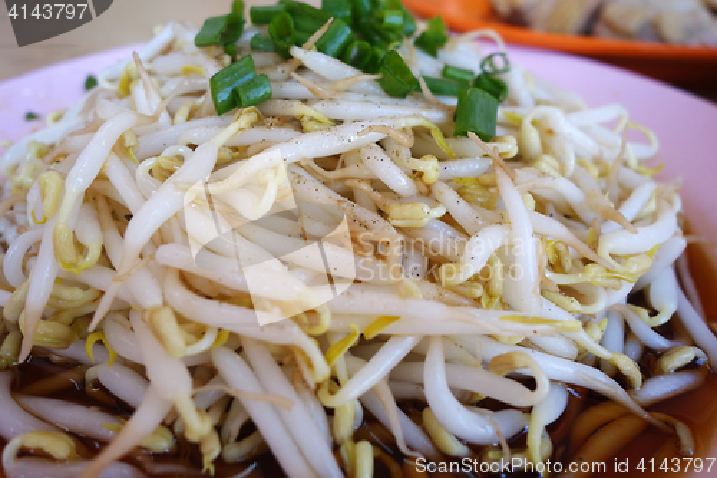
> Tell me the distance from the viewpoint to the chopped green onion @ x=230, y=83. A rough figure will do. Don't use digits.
four inches
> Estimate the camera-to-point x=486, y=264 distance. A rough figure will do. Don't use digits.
four inches
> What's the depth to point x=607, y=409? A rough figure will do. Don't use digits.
four inches
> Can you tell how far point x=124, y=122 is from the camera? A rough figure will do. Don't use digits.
four inches
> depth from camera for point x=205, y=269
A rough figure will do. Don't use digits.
three inches
